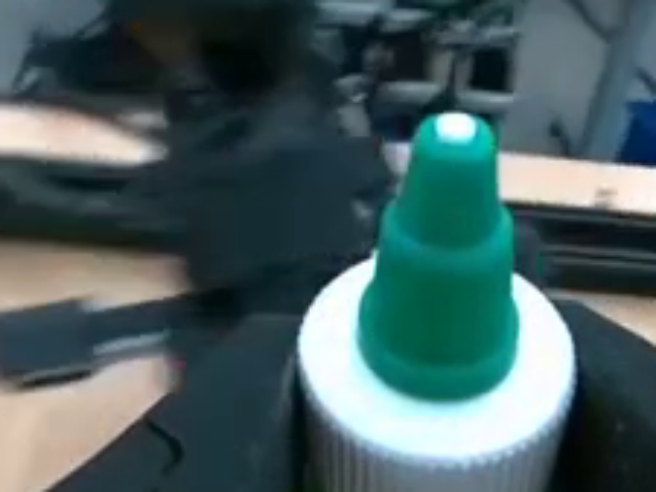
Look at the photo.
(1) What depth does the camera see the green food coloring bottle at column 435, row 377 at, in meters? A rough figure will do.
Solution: Looks like 0.09 m.
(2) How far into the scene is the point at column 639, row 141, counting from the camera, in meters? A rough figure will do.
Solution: About 2.58 m from the camera.
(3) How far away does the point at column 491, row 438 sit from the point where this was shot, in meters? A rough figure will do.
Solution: Around 0.09 m.
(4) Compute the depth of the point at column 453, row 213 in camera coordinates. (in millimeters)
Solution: I'd estimate 79 mm.
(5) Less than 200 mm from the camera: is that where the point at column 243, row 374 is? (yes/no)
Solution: yes
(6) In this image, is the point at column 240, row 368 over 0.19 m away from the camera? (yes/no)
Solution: no
